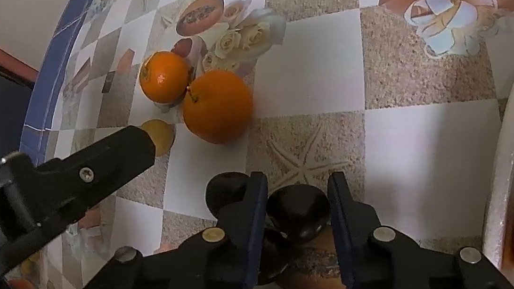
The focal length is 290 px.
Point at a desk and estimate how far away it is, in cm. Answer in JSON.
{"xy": [320, 84], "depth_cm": 15.4}
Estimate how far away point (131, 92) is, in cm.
23.5
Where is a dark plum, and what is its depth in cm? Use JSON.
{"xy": [298, 212], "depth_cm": 11.6}
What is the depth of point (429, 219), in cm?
10.9
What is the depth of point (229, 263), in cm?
6.8
